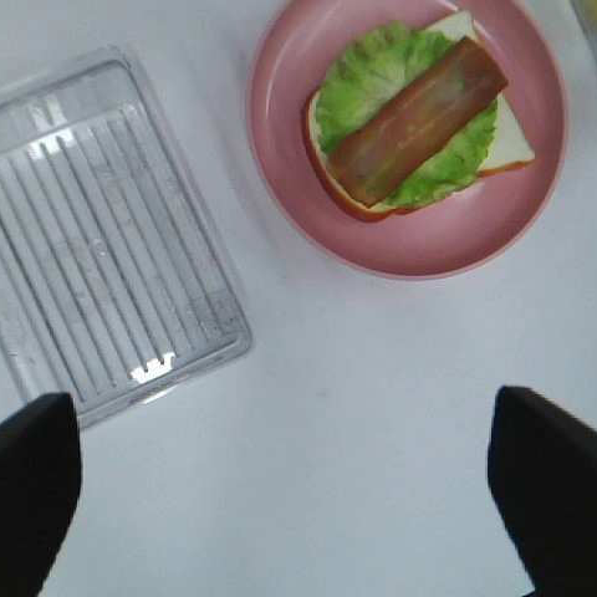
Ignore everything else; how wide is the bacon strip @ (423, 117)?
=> 0.044 m
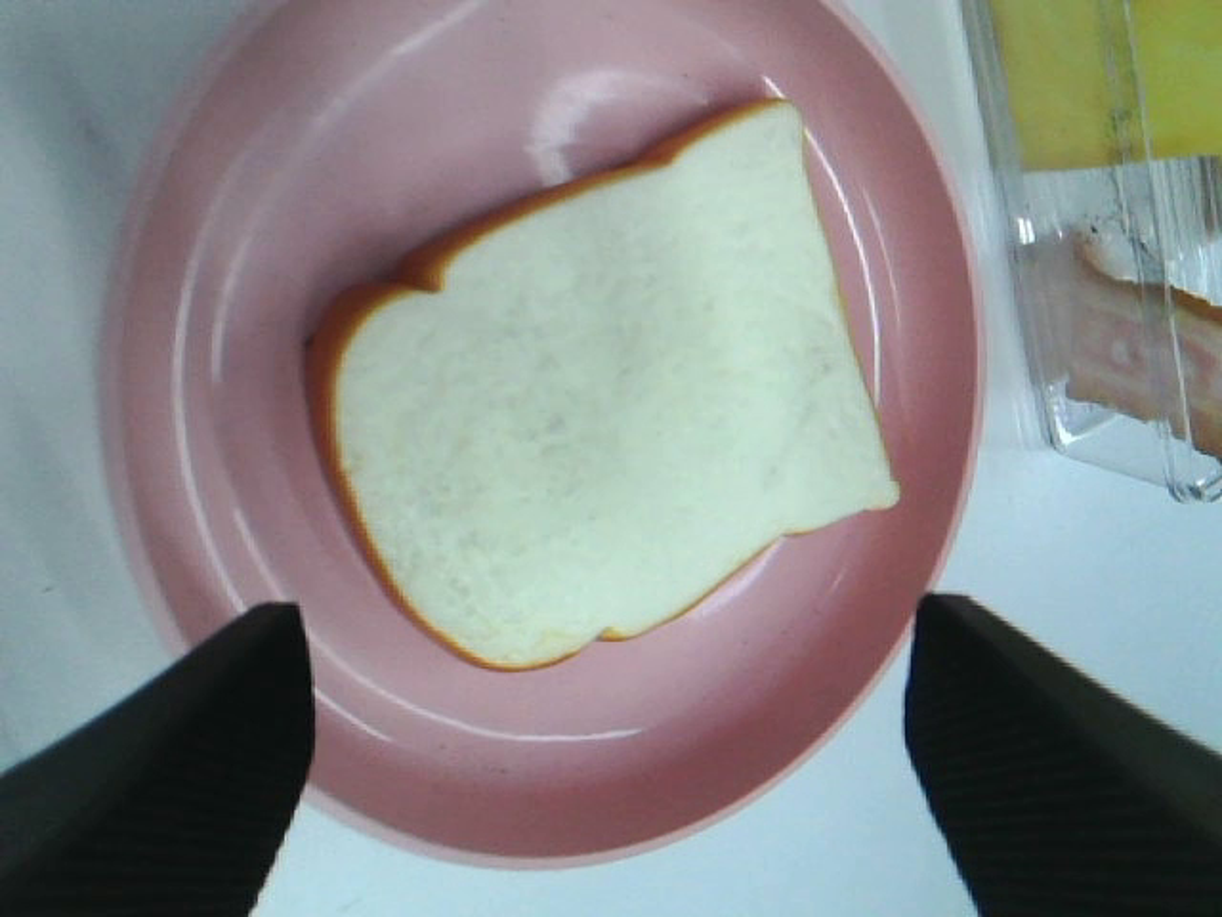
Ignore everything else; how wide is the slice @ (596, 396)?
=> 0.127 m
